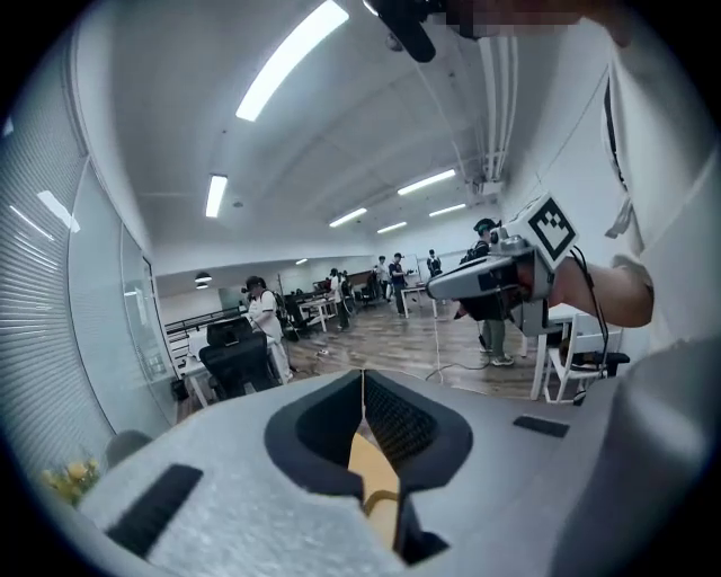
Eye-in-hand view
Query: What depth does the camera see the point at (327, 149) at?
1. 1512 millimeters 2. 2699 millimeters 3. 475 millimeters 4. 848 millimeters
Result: 2
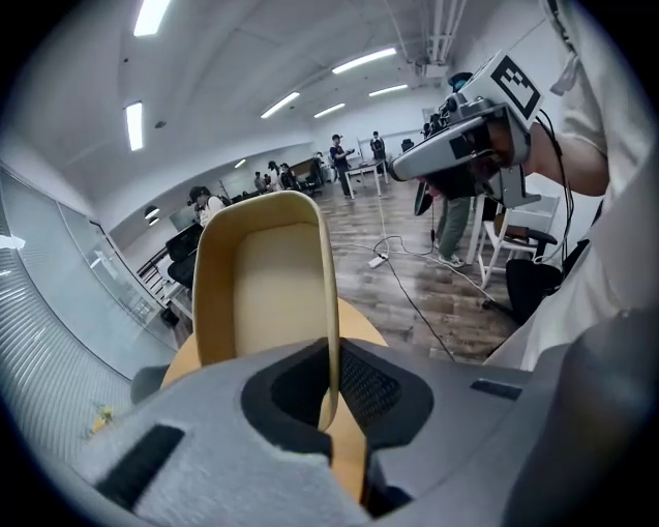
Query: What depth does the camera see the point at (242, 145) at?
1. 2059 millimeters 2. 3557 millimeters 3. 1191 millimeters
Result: 2
